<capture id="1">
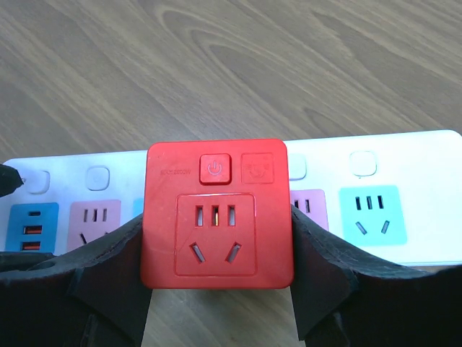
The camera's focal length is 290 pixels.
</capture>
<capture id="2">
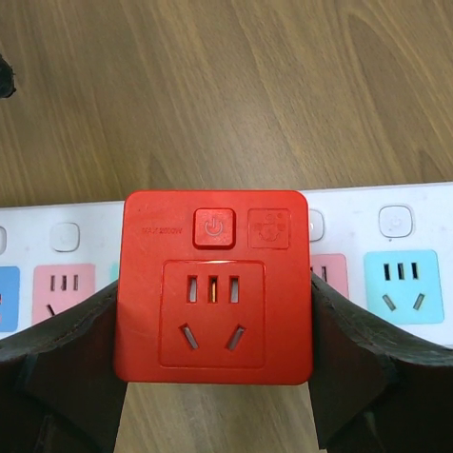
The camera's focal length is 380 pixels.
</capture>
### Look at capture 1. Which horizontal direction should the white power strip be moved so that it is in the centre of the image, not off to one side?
left

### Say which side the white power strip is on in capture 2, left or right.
left

